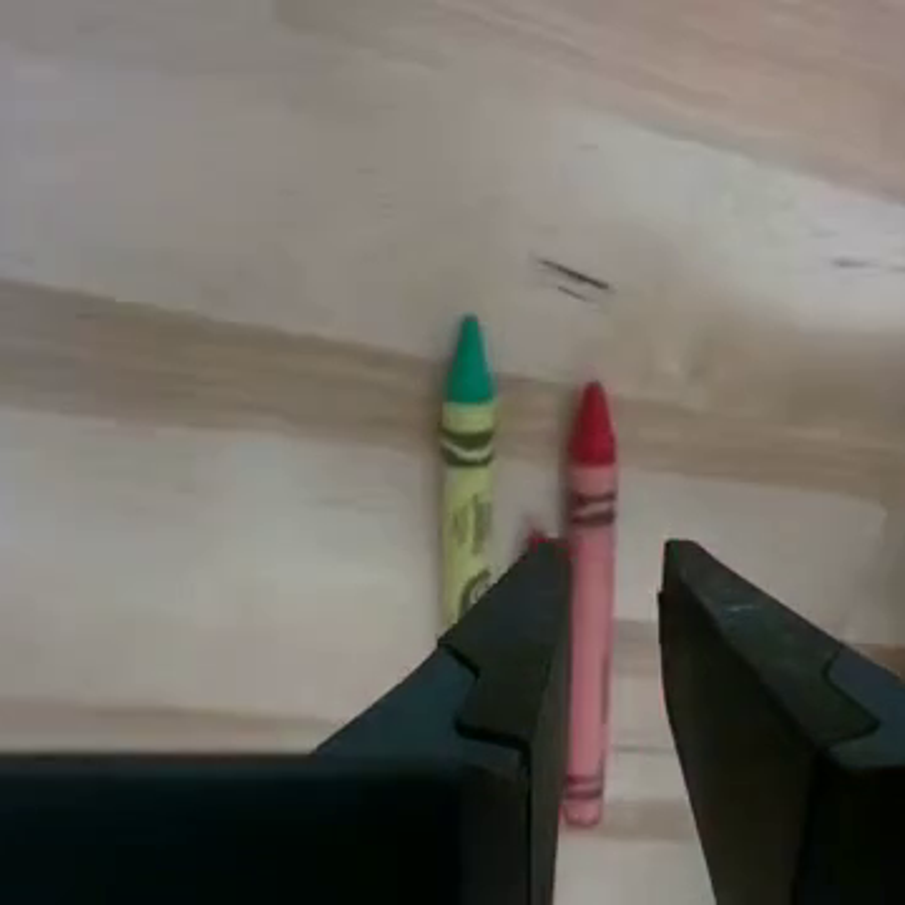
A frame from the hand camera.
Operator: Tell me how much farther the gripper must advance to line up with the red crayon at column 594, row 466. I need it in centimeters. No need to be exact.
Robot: Still 4cm.
